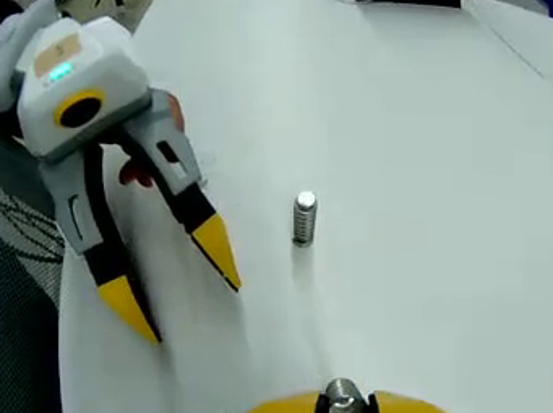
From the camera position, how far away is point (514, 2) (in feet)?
6.21

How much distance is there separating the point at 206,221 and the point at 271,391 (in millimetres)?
121

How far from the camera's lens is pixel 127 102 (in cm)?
16.7

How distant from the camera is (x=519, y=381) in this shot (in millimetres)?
192

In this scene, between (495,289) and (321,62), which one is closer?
(495,289)

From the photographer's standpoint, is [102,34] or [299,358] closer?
[102,34]

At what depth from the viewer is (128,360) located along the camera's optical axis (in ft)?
0.72

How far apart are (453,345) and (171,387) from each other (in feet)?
0.69

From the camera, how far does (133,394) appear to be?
0.21 meters

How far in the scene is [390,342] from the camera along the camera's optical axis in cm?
22.1

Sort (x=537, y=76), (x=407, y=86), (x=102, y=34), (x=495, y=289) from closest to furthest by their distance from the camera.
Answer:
1. (x=102, y=34)
2. (x=495, y=289)
3. (x=407, y=86)
4. (x=537, y=76)

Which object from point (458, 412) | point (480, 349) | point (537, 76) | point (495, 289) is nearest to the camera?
point (458, 412)

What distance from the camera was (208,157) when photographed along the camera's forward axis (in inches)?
12.44

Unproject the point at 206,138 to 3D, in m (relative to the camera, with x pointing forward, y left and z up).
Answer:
(0.330, 0.070, 0.067)

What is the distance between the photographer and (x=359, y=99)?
356 mm

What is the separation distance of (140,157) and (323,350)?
177 mm

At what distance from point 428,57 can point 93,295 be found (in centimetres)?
48.2

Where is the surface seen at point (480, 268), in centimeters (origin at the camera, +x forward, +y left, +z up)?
(24.7, -17.0, -5.1)

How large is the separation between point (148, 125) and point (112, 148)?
164 millimetres

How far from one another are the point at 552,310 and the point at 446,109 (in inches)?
9.89

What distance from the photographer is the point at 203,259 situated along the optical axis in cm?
26.3

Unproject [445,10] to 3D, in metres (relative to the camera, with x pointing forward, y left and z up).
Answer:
(0.509, -0.292, 0.380)

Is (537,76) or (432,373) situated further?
(537,76)
